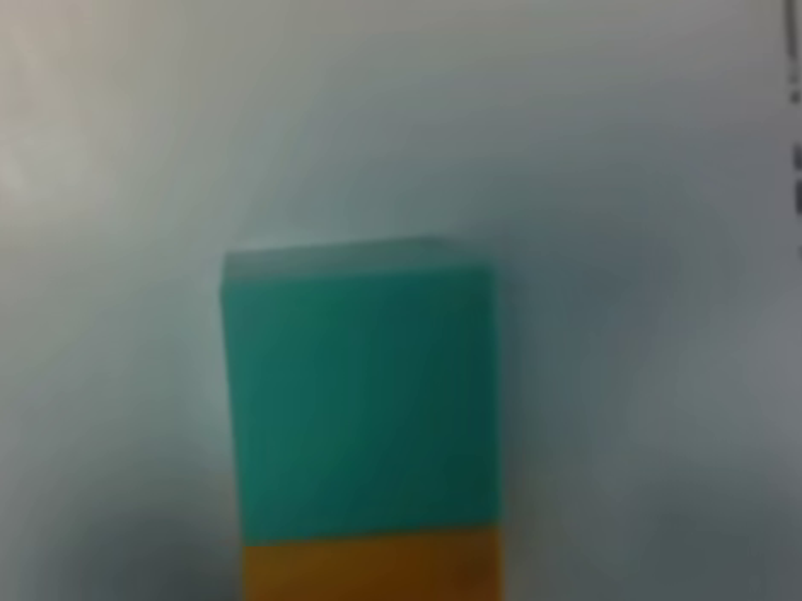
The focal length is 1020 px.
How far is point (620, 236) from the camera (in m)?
0.19
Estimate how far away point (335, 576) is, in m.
0.16
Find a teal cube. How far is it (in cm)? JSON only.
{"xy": [362, 345], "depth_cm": 15.3}
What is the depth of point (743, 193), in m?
0.20
